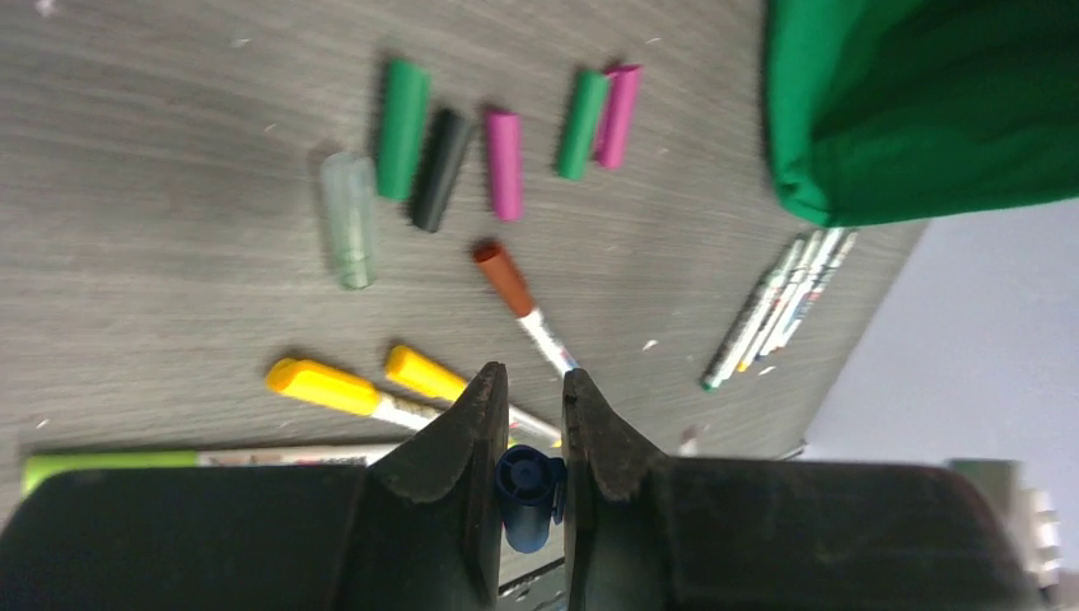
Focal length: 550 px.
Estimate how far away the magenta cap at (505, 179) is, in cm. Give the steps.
True size ~ 4.1 cm
Endpoints: (502, 110), (507, 221)
Apparent size = sqrt((507 - 502)**2 + (221 - 110)**2) = 111 px
Depth = focal length * true size / apparent size = 550 * 4.1 / 111 = 20.3 cm
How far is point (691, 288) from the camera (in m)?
0.353
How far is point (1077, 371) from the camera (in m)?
0.594
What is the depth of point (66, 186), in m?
0.129
